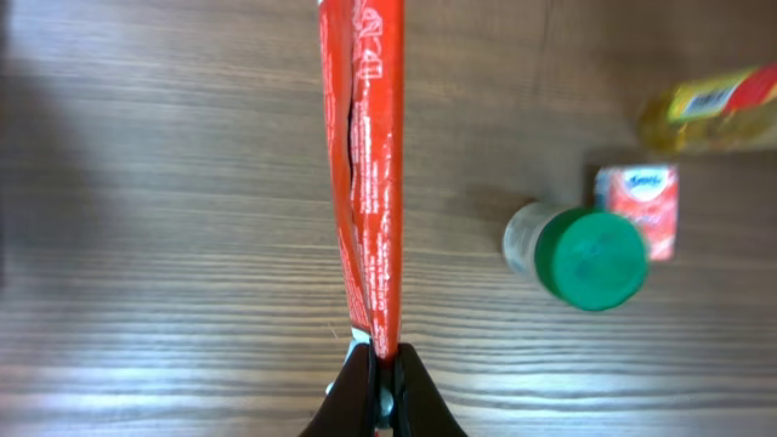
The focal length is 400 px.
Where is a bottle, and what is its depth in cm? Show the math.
Pixel: (713, 115)
Edge pixels: (706, 78), (712, 151)
Apparent span = sqrt((712 - 706)^2 + (151 - 78)^2) = 73 px
Physical span ≈ 5.0 cm
Distance from the camera = focal length * physical span / apparent span = 400 * 5.0 / 73 = 27.4 cm
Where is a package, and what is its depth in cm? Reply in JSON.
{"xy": [637, 193], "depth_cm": 29.4}
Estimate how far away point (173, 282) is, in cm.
30.1
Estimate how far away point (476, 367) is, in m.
0.333
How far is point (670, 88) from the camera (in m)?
0.318
